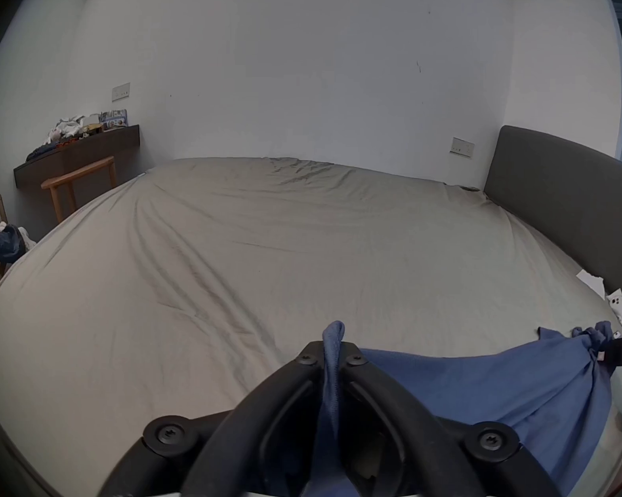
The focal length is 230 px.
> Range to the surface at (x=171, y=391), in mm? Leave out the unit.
186
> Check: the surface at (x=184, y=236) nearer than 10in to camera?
no
